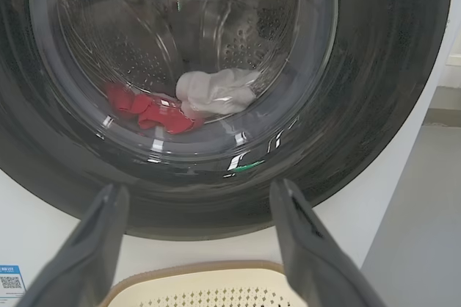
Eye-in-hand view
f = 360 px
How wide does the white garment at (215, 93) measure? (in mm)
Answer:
54 millimeters
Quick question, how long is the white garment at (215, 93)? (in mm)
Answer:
Roughly 97 millimeters.
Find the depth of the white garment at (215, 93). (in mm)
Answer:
Depth: 467 millimeters.
